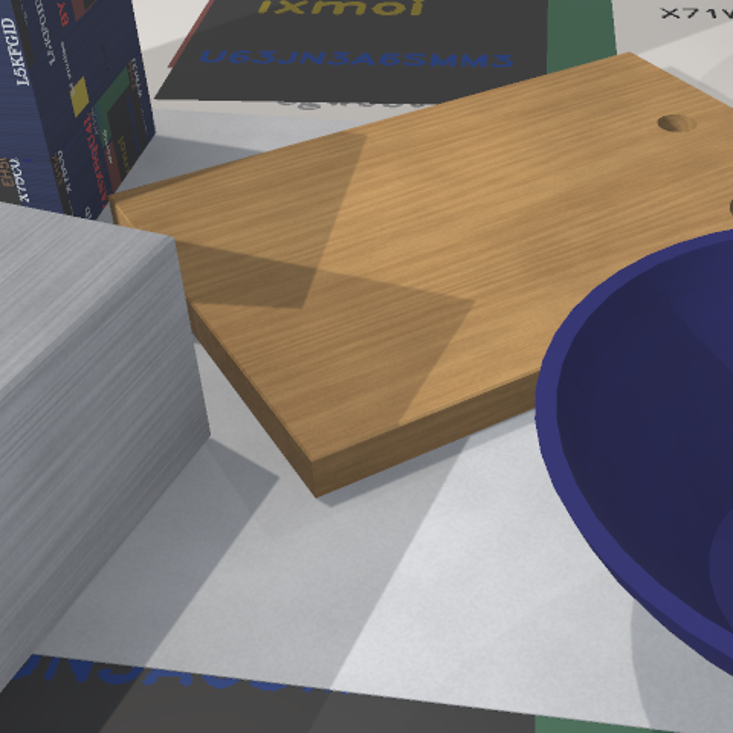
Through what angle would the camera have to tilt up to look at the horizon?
Roughly 37 degrees
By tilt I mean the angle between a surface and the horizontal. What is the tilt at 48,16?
Roughly 90 degrees
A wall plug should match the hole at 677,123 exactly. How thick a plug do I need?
Roughly 1 centimeter
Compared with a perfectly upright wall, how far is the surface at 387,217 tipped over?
Roughly 90 degrees
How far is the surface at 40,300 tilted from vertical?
Roughly 90 degrees
